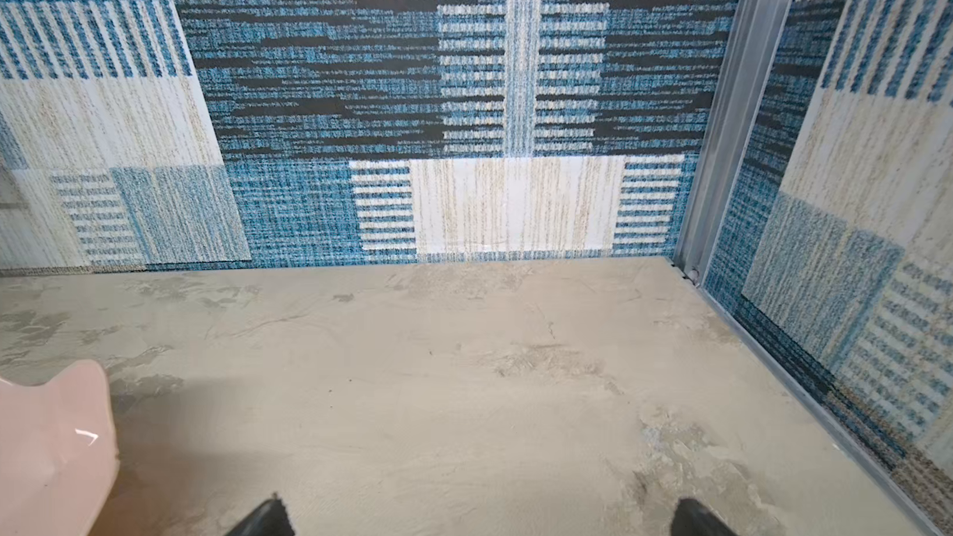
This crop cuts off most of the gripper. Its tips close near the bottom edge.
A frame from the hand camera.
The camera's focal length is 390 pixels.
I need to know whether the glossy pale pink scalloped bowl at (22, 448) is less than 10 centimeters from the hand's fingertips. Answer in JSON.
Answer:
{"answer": false}
